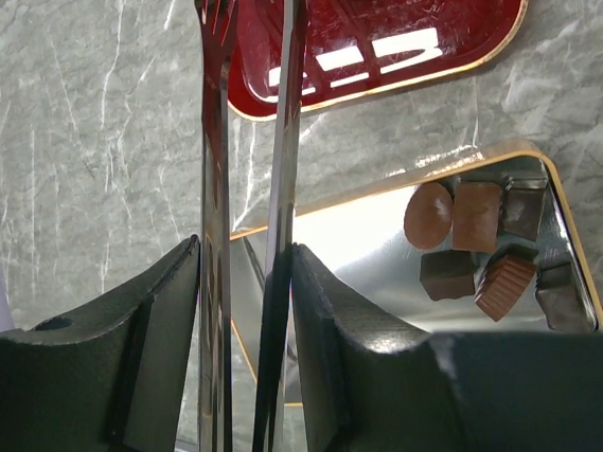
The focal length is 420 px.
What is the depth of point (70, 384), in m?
0.052
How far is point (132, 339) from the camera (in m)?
0.074
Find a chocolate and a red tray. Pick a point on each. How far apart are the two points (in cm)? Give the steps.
Chocolate: at (427, 221), depth ≈ 22.4 cm
Red tray: at (448, 6), depth ≈ 21.0 cm
Offset across the image ≈ 11.1 cm
Depth offset = 22.4 − 21.0 = 1.4 cm
Distance = √(offset across the image² + depth offset²) = √(11.1² + 1.4²) = 11.2 cm
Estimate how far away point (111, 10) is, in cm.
31.4
